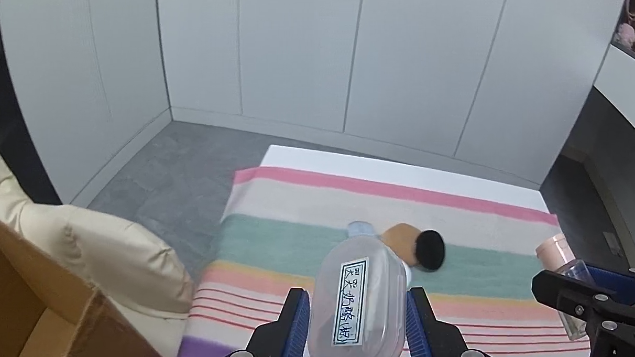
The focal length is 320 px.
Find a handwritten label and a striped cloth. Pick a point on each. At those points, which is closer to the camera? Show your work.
Handwritten label: pixel (348, 322), depth: about 11.4 cm
Striped cloth: pixel (284, 218), depth: about 45.0 cm
Comparison: 11.4 < 45.0
Closer to the camera: handwritten label
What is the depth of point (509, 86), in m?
1.010
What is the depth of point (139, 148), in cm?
122.4
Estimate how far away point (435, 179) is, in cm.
55.7
